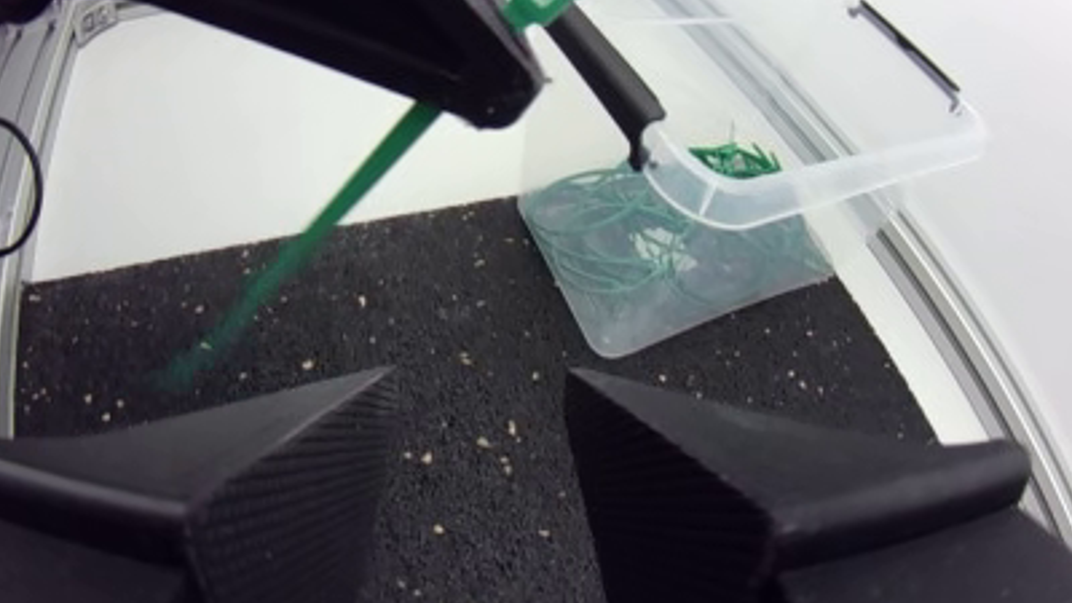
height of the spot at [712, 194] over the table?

approximately 6.9 inches

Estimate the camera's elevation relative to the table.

approximately 12.3 inches

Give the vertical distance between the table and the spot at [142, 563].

approximately 9.9 inches

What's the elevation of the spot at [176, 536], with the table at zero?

approximately 10.0 inches

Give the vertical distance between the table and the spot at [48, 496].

approximately 10.0 inches

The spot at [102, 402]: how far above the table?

approximately 0.0 inches

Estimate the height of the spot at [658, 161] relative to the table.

approximately 6.8 inches

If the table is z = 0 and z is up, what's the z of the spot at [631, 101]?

approximately 7.2 inches

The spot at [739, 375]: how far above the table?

approximately 0.0 inches

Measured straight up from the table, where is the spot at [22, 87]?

approximately 1.3 inches

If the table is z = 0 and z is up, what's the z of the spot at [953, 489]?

approximately 10.6 inches

